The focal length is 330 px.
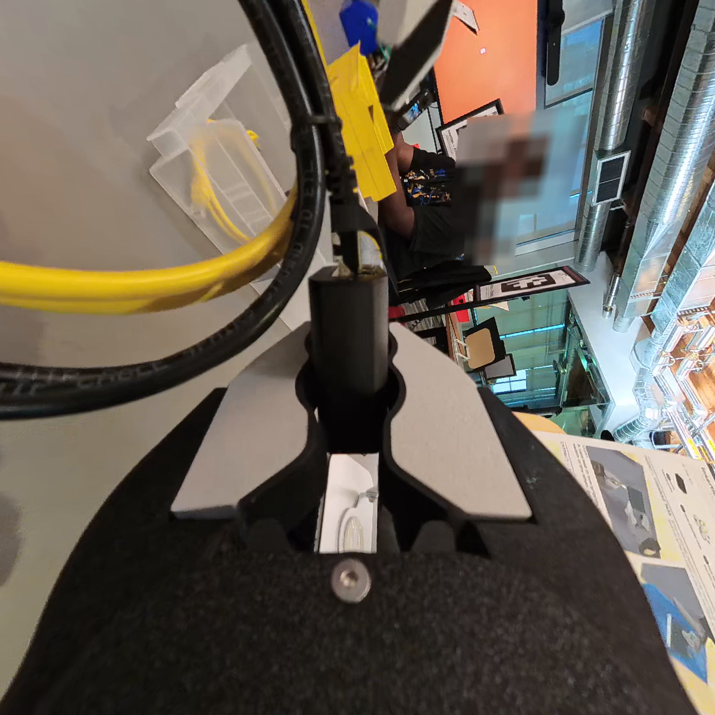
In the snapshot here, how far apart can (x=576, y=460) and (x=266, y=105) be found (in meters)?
0.587

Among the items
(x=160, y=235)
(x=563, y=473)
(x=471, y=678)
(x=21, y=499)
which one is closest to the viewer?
(x=471, y=678)

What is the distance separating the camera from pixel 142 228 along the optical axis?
0.826 feet

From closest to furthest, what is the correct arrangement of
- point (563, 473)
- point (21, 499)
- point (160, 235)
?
point (563, 473), point (21, 499), point (160, 235)

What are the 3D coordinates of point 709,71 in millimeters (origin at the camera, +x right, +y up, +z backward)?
(2613, 2130, -2441)

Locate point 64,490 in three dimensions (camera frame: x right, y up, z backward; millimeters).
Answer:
(-164, -75, -181)

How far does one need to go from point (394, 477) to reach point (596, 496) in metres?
0.469

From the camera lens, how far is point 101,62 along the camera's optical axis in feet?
0.798

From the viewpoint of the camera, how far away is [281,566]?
5.1cm

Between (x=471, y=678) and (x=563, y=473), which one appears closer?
(x=471, y=678)

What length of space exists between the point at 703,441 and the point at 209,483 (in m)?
5.794

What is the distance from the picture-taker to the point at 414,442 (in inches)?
3.02

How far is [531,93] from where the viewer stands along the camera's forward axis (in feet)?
10.241

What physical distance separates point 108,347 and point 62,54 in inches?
7.99

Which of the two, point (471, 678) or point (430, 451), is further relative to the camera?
point (430, 451)

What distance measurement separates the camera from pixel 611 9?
11.177ft

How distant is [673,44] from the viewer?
3451mm

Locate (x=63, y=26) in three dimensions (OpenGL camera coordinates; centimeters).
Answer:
(-20.4, 22.9, -22.1)

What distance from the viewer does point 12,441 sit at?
164 mm

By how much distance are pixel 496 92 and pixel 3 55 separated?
4075mm

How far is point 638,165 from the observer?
14.604 ft

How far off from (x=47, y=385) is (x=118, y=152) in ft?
0.920

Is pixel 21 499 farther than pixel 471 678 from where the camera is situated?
Yes
